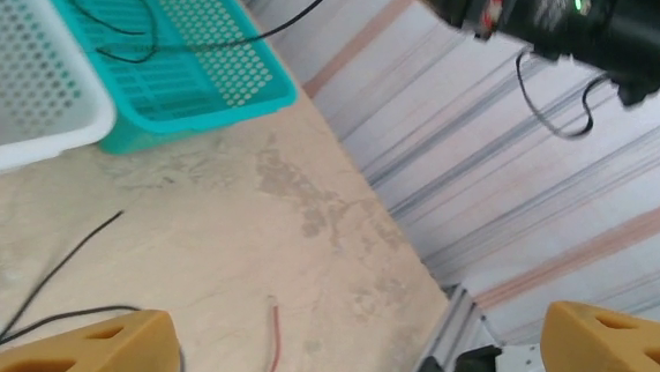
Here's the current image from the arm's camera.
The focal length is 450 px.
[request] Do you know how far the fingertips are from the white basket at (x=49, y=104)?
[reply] 40.7cm in a straight line.
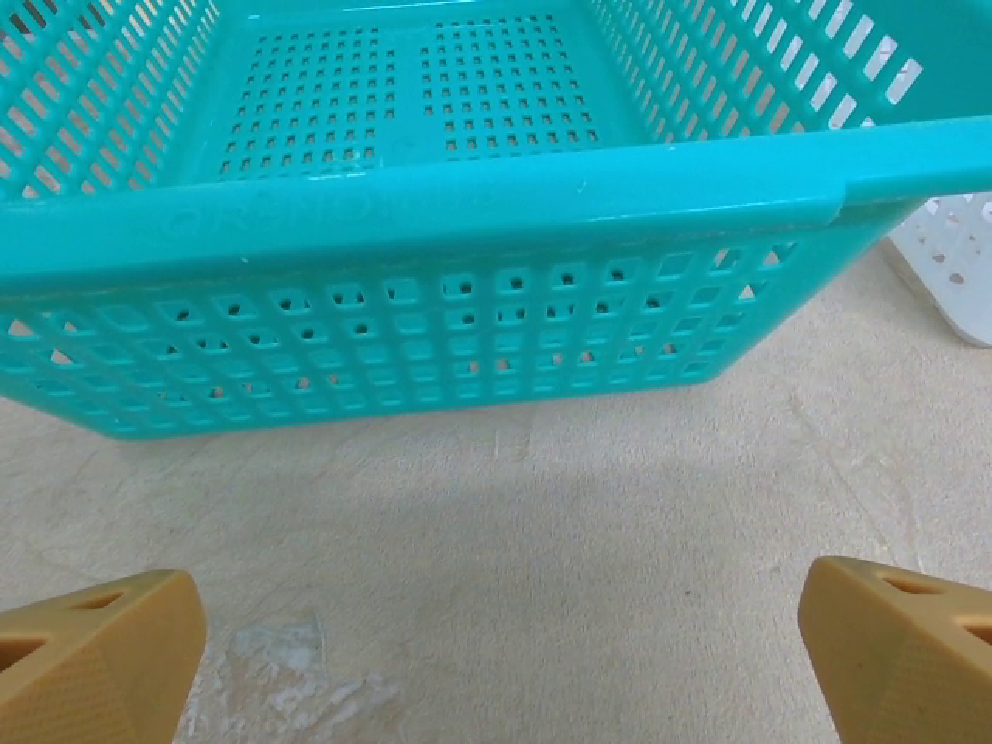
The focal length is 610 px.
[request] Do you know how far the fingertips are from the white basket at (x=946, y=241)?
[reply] 21.6cm in a straight line.
